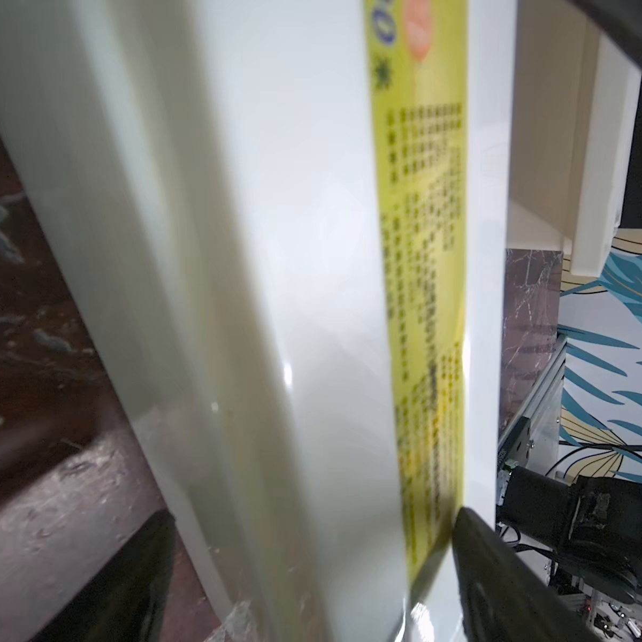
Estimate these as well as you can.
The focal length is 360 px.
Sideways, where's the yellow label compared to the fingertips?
right by 1.6 centimetres

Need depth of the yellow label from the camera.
5.3 centimetres

